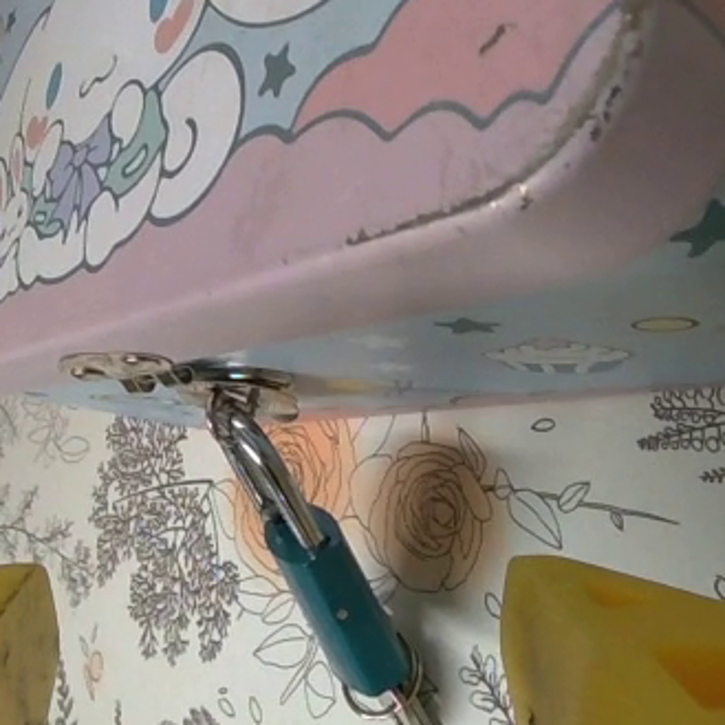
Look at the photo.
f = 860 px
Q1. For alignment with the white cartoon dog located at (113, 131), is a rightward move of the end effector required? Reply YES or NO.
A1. NO

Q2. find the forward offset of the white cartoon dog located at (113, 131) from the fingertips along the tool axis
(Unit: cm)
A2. 4.4

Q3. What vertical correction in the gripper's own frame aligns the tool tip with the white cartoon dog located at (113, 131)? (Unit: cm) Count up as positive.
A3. 4.0

